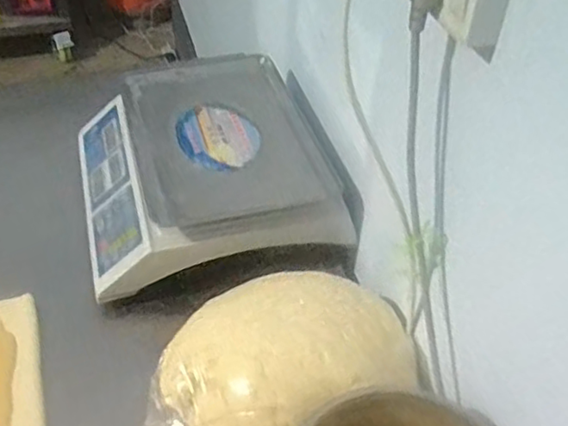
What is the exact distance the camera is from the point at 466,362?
0.61m

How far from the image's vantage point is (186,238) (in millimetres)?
765

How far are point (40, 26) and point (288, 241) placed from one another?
88.23 inches

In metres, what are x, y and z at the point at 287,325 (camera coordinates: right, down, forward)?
(0.002, 0.110, 0.653)

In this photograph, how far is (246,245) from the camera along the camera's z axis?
796 mm

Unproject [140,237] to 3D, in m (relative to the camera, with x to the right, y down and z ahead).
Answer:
(-0.174, 0.030, 0.775)

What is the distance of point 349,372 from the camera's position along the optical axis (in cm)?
63.2

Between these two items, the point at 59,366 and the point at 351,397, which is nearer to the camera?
the point at 351,397

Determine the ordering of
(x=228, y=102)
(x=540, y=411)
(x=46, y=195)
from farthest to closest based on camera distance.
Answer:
1. (x=46, y=195)
2. (x=228, y=102)
3. (x=540, y=411)

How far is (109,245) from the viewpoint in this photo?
80.1cm

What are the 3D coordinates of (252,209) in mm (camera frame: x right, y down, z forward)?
(-39, -5, 779)

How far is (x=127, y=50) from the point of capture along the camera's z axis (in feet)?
8.97

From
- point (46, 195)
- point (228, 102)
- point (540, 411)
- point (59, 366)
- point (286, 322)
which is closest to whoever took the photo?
point (540, 411)

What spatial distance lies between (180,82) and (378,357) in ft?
1.70

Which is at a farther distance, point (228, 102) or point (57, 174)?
point (57, 174)

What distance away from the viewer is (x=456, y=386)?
617 mm

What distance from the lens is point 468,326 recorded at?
2.010ft

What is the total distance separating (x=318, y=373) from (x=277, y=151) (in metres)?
0.33

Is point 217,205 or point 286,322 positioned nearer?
point 286,322

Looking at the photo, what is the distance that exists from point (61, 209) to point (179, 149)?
48.2 centimetres

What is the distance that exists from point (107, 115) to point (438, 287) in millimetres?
561

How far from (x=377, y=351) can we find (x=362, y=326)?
0.097ft

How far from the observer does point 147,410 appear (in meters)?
0.67
